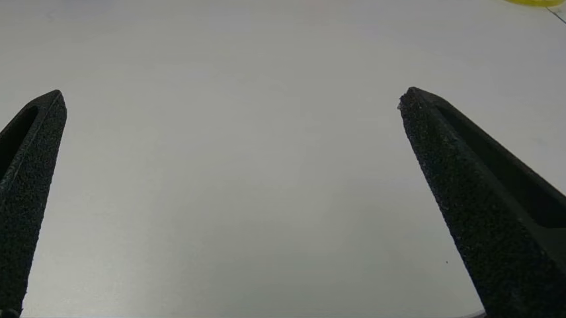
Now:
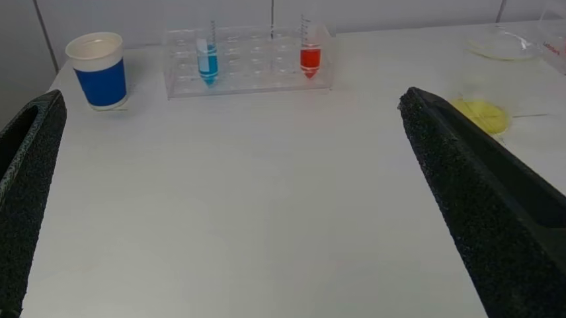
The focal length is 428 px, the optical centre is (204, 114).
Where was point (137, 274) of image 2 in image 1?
[96, 133]
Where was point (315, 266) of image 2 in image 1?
[328, 129]
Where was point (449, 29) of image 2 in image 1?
out of view
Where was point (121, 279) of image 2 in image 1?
[75, 139]
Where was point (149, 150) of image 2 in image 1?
[124, 12]
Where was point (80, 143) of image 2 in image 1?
[40, 4]
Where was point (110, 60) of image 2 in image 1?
out of view
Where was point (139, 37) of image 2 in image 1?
out of view
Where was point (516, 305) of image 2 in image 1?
on the gripper
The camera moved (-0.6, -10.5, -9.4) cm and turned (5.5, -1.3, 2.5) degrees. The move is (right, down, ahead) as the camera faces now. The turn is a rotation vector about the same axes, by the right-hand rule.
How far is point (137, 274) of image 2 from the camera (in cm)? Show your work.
Same point in image 1: (96, 133)
Lens distortion: small
Without the rotation = (96, 133) rotated by (-5.5, 1.3, -2.5) degrees = (107, 179)
Disparity in y = 179 - 274 = -95 px
Pixels from centre = 179 - 114 = 65 px
Depth = (focal length × move down - pixels from centre × move ahead) / disparity = (428 × (-10.5) - 65 × (-9.4)) / (-95) = (-4494 - (-611)) / (-95) = -3883 / (-95) = 40.9 cm
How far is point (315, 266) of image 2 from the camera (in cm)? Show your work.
Same point in image 1: (328, 129)
Lens distortion: small
Without the rotation = (328, 129) rotated by (-5.5, 1.3, -2.5) degrees = (341, 165)
Disparity in y = 165 - 266 = -101 px
Pixels from centre = 165 - 114 = 51 px
Depth = (focal length × move down - pixels from centre × move ahead) / disparity = (428 × (-10.5) - 51 × (-9.4)) / (-101) = (-4494 - (-479.4)) / (-101) = -4014.6 / (-101) = 39.7 cm
